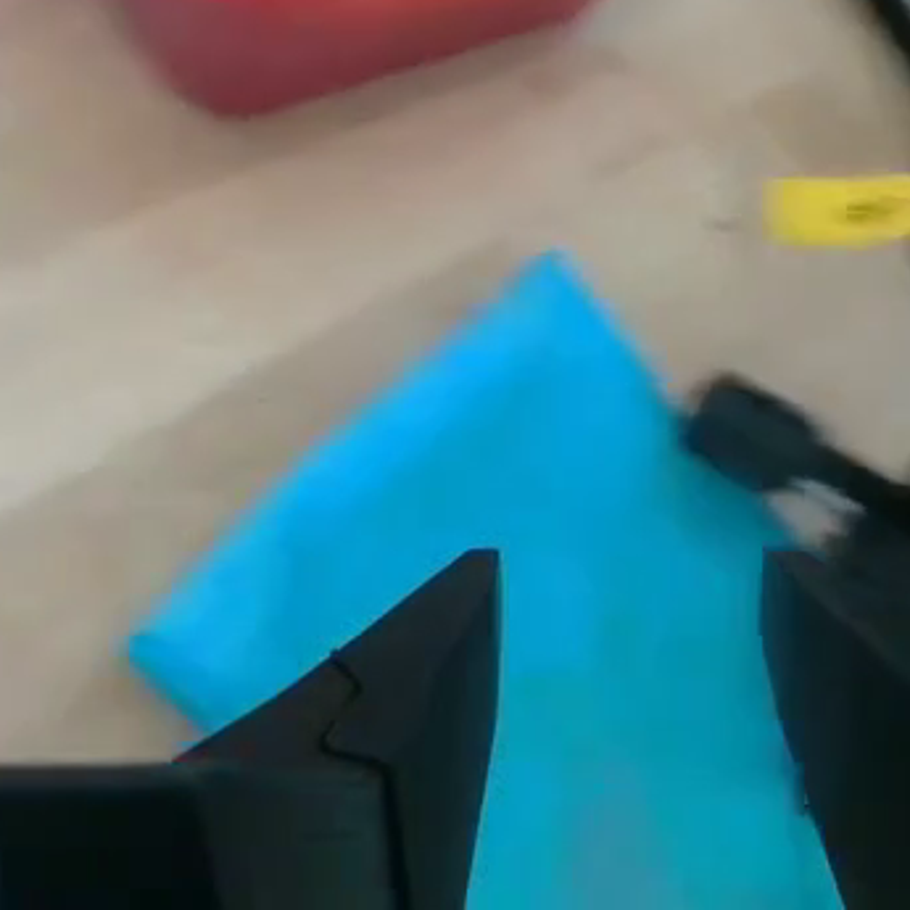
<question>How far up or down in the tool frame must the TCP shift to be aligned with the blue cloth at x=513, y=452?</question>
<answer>Down 1.0 in.</answer>
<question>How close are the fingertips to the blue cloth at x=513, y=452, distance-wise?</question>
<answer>About 4.8 in.</answer>
